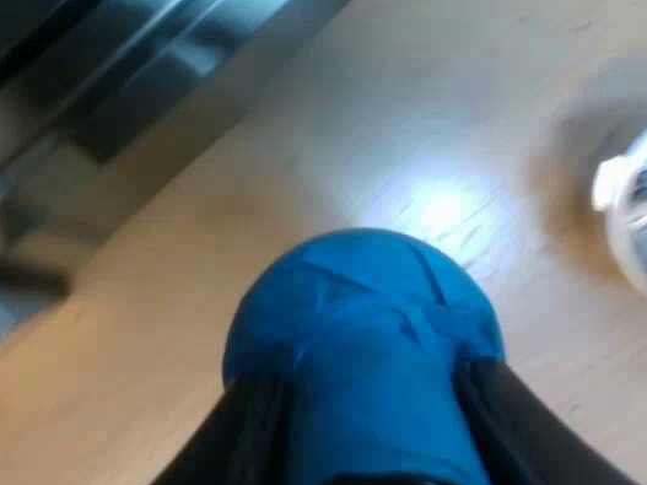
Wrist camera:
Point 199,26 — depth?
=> I'd estimate 6.6 in.
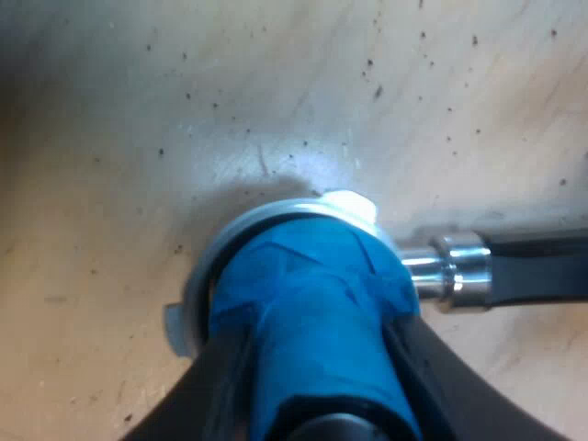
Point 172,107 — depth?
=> I'd estimate 6.4 in.
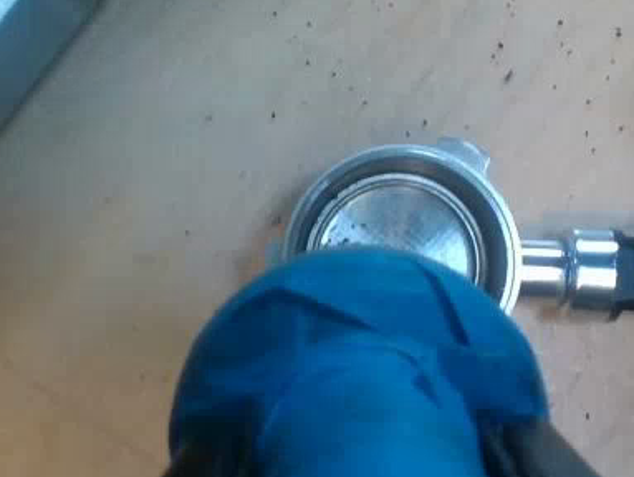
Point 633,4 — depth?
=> I'd estimate 11.9 in.
